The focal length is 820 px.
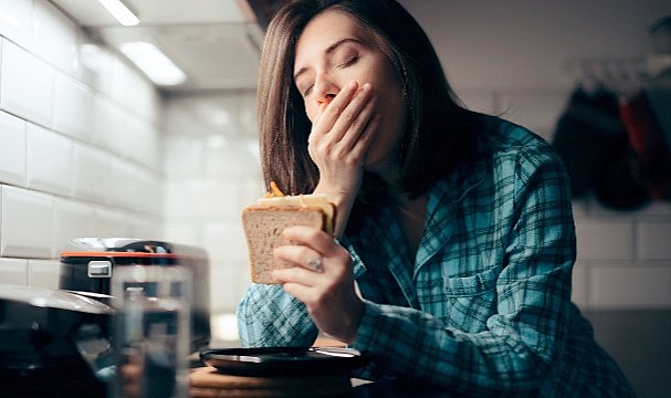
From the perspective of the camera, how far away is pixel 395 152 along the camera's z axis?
1.33 meters

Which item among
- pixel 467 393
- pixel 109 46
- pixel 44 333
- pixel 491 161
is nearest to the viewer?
pixel 44 333

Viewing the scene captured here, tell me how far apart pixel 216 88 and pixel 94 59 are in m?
0.37

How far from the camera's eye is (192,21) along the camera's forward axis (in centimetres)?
145

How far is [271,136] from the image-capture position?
134 cm

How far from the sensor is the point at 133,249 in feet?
4.10

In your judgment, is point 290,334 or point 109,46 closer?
point 290,334

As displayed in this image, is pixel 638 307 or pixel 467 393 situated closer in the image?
pixel 467 393

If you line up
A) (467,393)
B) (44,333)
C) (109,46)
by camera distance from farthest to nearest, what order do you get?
(109,46) > (467,393) > (44,333)

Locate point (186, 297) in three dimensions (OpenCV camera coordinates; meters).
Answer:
(-0.15, 0.10, 0.80)

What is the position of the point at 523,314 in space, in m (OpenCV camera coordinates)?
(0.24, 0.15, 1.05)

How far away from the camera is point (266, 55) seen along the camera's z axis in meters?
1.34

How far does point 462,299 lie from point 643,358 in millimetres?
803

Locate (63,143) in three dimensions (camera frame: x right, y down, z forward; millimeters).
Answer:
(-463, -95, 1404)

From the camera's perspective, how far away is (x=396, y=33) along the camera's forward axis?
1332 millimetres

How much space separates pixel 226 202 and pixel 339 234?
0.66m

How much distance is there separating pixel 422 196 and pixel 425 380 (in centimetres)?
38

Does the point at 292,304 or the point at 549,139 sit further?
the point at 549,139

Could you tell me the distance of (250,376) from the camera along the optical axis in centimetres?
81

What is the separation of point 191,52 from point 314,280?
879mm

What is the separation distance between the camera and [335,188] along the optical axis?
3.89ft

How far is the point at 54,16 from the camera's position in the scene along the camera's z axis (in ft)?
4.52

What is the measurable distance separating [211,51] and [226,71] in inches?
5.7
